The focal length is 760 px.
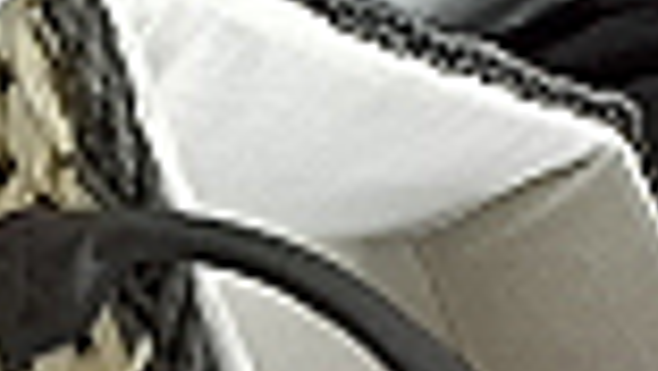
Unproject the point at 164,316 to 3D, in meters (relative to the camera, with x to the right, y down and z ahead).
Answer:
(-0.031, 0.024, 0.142)

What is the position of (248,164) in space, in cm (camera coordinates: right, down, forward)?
(-3.1, -0.8, 29.7)

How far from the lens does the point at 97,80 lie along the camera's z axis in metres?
0.165

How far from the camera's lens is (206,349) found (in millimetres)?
140

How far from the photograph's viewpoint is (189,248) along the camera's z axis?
5.01 inches

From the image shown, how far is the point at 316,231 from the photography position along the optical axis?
37.1cm

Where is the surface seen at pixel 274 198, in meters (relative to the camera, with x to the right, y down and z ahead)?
(-0.024, 0.006, 0.329)

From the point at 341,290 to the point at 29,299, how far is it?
0.206ft

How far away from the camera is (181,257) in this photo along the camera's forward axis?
0.424ft

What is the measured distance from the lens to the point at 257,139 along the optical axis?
0.281 m

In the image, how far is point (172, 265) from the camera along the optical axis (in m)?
0.144

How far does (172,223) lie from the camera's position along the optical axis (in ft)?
0.423

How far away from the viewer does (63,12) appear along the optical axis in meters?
0.169

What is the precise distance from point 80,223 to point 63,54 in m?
0.049
